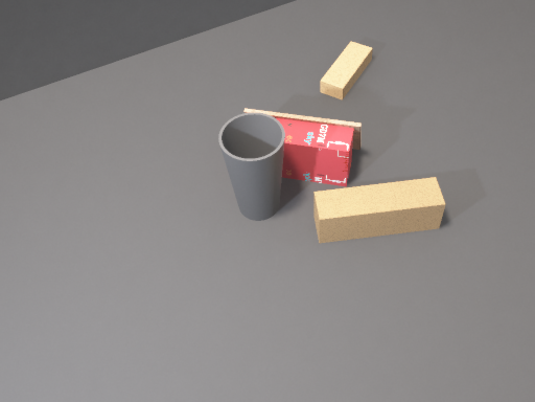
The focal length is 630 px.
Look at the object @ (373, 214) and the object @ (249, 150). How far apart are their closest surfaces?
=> 38 millimetres
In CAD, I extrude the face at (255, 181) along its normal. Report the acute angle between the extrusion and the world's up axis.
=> 85°
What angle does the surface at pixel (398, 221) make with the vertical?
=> 0°
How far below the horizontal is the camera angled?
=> 52°
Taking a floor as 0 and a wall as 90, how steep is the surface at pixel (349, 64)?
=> 0°
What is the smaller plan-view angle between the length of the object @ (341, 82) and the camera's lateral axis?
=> 59°
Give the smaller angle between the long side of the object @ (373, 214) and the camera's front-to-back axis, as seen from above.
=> 88°
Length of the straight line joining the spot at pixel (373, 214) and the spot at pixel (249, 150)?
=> 152 millimetres
